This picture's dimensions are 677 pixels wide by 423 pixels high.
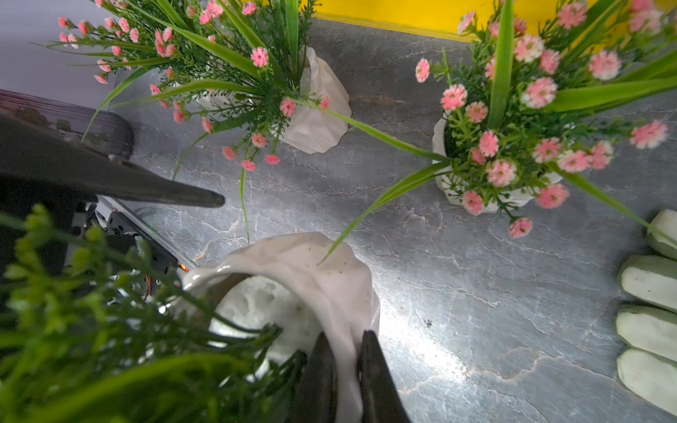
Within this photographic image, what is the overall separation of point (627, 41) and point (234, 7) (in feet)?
0.700

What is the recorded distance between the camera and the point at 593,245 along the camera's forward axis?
0.205m

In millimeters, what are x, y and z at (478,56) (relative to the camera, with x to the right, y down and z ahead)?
(70, -73, 123)

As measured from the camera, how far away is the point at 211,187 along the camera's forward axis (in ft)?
1.251

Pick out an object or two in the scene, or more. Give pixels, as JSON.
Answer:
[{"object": "pot", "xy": [331, 267]}]

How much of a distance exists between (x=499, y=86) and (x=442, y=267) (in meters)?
0.176

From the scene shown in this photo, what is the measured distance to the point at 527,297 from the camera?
0.726 ft

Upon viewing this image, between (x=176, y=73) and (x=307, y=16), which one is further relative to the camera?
(x=176, y=73)

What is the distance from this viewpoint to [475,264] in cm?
23.9

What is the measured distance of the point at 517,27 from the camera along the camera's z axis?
4.45 inches

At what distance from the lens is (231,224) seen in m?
0.361

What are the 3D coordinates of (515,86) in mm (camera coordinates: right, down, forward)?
(81, -53, 111)

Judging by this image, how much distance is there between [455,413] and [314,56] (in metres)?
0.343

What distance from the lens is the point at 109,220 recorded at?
1.531 feet

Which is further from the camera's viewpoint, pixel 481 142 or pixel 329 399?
pixel 481 142

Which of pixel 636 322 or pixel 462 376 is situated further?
pixel 462 376

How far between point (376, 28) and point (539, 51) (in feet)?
0.777

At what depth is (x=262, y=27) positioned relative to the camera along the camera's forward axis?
0.197m
